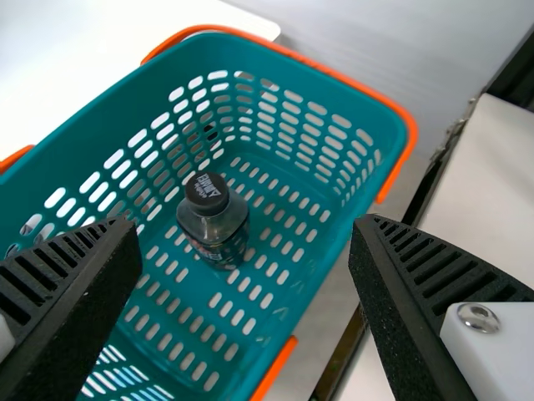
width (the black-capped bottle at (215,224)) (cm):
7.0
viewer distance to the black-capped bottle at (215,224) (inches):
12.3
